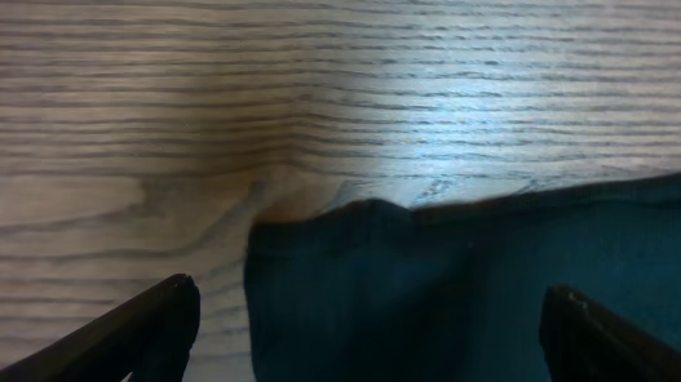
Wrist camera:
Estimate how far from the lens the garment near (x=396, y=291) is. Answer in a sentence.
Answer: I'd say 145 mm.
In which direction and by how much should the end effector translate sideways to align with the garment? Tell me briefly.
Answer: Estimate: 9 mm to the right.
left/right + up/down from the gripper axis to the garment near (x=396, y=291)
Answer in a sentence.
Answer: Move 9 mm to the right and 35 mm down.
